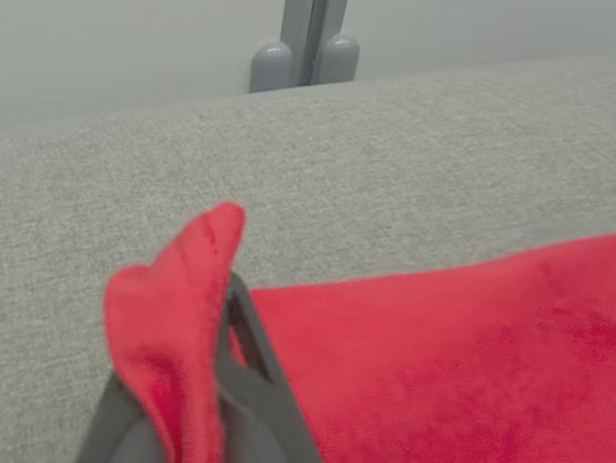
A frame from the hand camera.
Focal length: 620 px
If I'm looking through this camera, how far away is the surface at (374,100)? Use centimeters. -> approx. 30 cm
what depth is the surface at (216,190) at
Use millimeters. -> approx. 220 mm
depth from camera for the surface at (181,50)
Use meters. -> approx. 0.53 m
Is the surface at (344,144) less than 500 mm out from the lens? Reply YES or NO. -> YES
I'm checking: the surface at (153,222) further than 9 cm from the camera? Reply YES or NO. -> YES
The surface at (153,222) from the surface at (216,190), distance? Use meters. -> approx. 0.03 m
